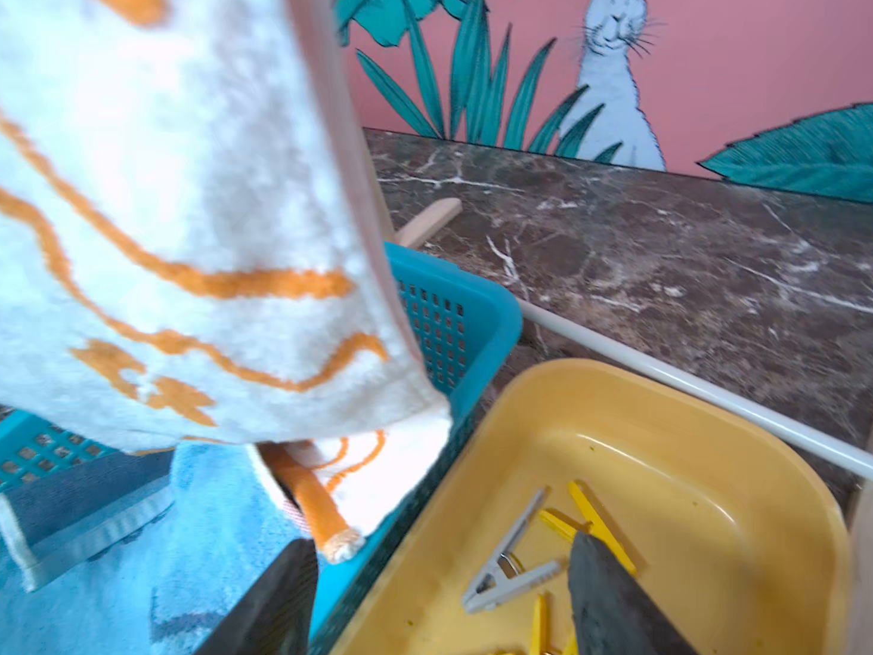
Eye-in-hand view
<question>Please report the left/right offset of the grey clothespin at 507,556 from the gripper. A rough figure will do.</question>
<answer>Close to 0.04m right.</answer>
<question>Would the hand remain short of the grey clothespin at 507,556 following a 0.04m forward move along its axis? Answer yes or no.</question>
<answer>yes</answer>
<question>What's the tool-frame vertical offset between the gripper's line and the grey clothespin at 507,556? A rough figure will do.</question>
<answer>Nudge it 0.14m down.</answer>
